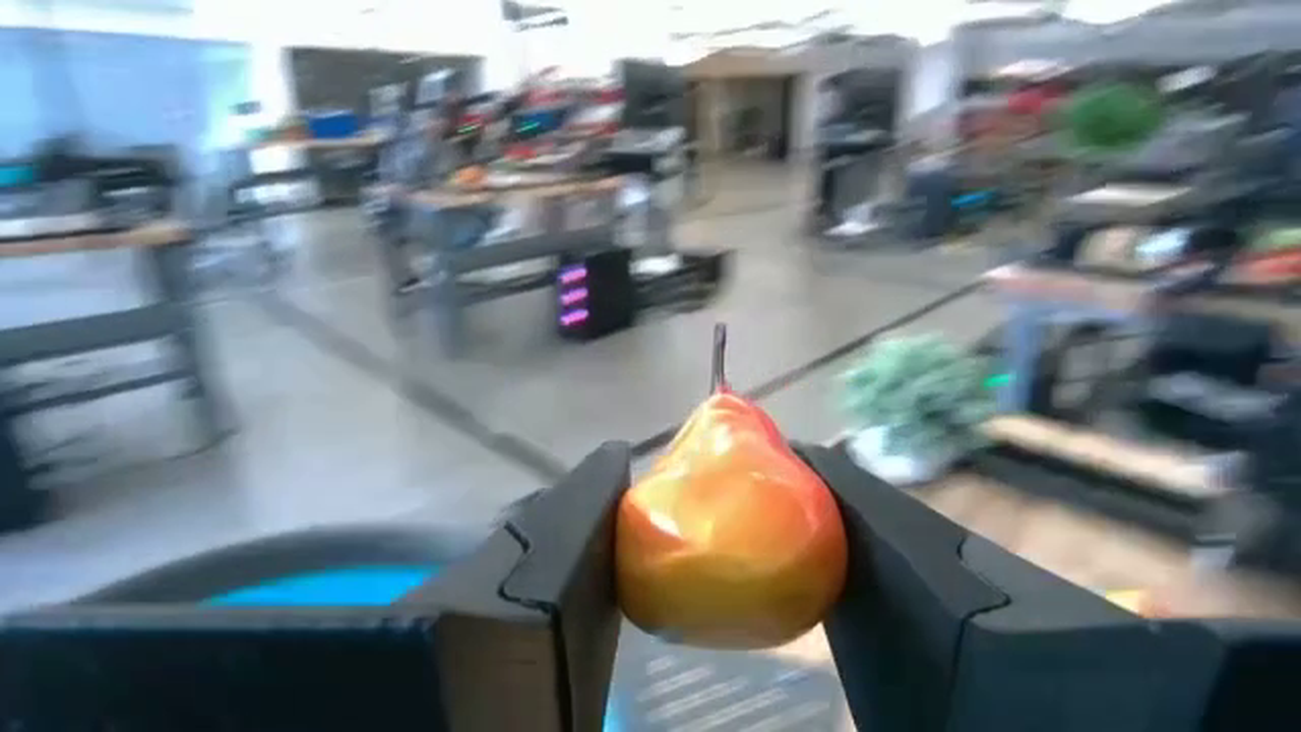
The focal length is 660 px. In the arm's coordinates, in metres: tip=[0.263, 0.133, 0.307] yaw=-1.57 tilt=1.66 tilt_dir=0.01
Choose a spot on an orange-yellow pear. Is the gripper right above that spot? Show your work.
Orange-yellow pear: pixel (726, 533)
Spot straight below the gripper: (715, 485)
Gap right in the picture ≈ -0.001 m
Gap up in the picture ≈ -0.029 m
Picture right, in the arm's axes = (cos(yaw), sin(yaw)) = (cos(-1.57), sin(-1.57)) = (0.001, -1.000)
Picture up, in the arm's axes = (-sin(yaw), cos(yaw)) = (1.000, 0.001)
Move = gap right × picture right + gap up × picture up = -0.001 × (0.001, -1.000) + (-0.029) × (1.000, 0.001) = (-0.029, 0.001) m
Goal = tip + move = (0.263, 0.133) + (-0.029, 0.001) = (0.234, 0.134) m
Distance to move = √((-0.029)² + 0.001²) = 0.029 m
Lined up (within 0.02 m)? 0.029 ≥ 0.02, so no
